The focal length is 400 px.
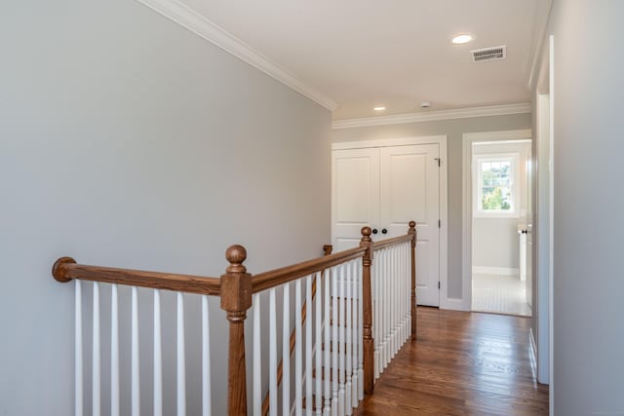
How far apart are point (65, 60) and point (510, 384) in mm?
3252

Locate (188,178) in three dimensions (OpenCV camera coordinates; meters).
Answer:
(-0.74, -0.18, 2.40)

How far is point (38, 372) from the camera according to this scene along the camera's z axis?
159 centimetres

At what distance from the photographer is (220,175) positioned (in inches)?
106

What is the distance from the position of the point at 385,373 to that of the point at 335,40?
2.43m

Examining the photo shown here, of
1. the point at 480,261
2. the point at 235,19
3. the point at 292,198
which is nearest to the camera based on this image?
the point at 235,19

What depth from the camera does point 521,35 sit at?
265 cm

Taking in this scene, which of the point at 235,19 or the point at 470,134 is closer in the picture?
the point at 235,19

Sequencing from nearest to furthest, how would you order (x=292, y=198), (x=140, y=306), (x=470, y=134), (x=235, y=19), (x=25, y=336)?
(x=25, y=336), (x=140, y=306), (x=235, y=19), (x=292, y=198), (x=470, y=134)

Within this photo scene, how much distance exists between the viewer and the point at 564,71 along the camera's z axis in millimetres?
1706

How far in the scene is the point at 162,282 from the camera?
1.45m

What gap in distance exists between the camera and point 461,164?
475 centimetres

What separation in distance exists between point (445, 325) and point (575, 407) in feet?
9.01

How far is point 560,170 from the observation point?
1.84 m

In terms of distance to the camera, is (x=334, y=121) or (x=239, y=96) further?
(x=334, y=121)

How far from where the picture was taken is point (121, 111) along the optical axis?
77.8 inches

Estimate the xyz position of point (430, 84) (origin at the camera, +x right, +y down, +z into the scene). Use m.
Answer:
(1.10, -1.15, 3.71)

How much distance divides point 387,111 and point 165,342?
3639 mm

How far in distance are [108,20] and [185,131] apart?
0.68 m

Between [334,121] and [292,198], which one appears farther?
[334,121]

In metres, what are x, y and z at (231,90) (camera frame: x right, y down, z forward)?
(-0.57, -0.83, 2.82)

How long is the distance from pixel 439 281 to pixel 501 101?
2181 mm

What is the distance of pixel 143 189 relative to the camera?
2.09 m
